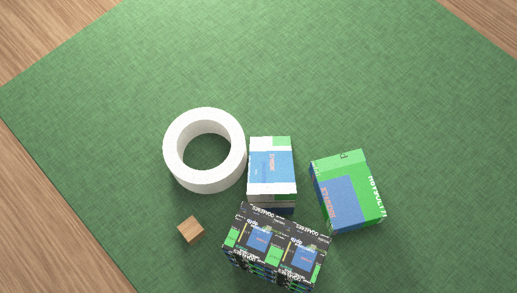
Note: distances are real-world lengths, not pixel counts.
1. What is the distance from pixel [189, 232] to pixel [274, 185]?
14 cm.
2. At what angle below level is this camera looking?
68 degrees.
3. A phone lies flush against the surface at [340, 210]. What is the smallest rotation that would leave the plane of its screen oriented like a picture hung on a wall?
90 degrees.
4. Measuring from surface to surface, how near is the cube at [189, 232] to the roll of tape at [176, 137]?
4 cm.
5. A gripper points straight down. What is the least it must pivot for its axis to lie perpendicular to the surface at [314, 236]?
0 degrees.
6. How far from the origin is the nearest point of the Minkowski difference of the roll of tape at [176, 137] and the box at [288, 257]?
6 cm.
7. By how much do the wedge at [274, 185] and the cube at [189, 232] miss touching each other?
7 cm.
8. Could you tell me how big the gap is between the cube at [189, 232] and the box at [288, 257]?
5 cm.
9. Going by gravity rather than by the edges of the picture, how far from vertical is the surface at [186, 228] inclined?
90 degrees.
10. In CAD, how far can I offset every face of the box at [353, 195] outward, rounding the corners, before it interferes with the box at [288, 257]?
3 cm.
